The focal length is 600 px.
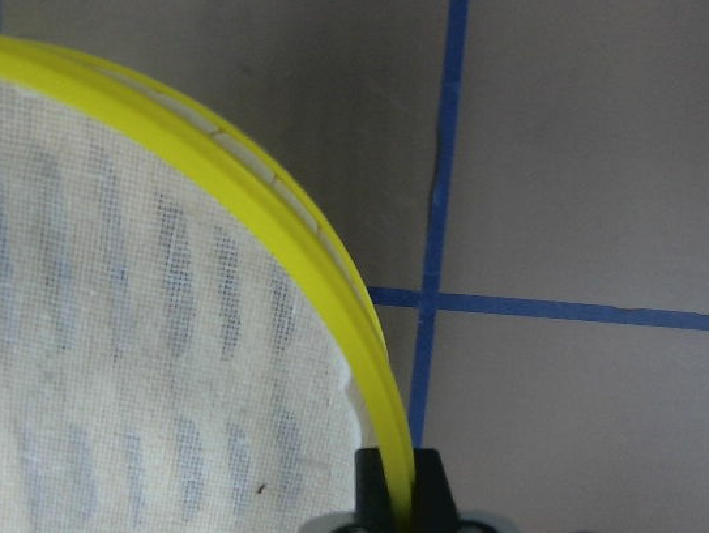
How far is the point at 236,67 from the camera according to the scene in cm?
31.5

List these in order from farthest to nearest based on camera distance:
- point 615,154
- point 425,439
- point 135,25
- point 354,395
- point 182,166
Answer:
point 425,439 → point 615,154 → point 135,25 → point 354,395 → point 182,166

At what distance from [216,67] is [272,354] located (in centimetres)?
20.7

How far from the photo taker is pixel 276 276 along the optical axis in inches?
5.89

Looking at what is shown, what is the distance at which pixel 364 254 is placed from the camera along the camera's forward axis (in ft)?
1.101

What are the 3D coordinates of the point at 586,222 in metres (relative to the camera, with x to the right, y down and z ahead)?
(0.130, -0.024, 0.336)

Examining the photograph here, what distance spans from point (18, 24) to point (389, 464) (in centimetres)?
30.0

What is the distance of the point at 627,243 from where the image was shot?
339mm

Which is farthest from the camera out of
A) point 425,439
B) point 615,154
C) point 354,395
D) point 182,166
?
point 425,439

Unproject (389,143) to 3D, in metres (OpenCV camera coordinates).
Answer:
(0.019, -0.067, 0.325)

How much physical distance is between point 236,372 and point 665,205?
0.275 m

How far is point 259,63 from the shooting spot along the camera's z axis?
315 mm

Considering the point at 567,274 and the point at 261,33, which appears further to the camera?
the point at 567,274

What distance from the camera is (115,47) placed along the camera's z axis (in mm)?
311

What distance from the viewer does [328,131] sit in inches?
12.71

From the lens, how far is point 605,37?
31.9 cm

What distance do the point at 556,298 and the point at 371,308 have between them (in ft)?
0.680

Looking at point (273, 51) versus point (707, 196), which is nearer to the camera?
point (273, 51)

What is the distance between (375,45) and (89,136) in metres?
0.206

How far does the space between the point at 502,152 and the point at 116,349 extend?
0.771 ft

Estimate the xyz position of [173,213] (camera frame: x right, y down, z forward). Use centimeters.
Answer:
(-4.5, -1.3, 14.9)

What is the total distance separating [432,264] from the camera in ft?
1.109

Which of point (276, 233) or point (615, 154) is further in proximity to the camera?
point (615, 154)
